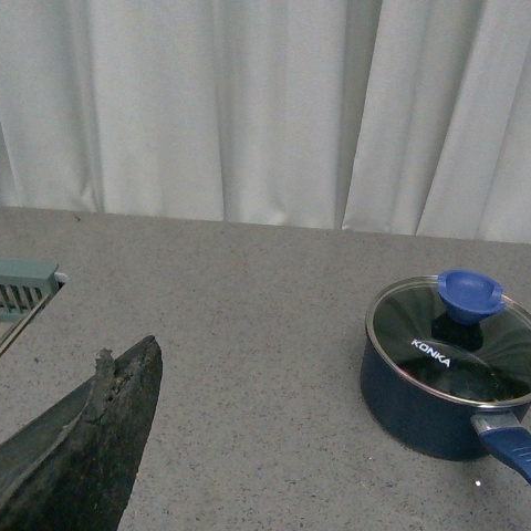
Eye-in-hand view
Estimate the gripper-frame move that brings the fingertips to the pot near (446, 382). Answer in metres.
right 0.107 m, down 0.188 m and forward 0.185 m
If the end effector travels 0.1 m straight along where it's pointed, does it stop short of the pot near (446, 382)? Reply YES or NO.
YES
